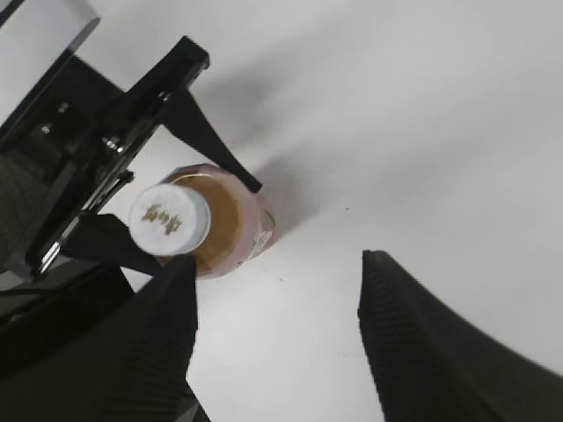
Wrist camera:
The cap located at column 169, row 219, left of the hand or right of it? Answer: left
Tell me how far into the scene the cap located at column 169, row 219 sits, measured from the camera. Answer: around 17.8cm
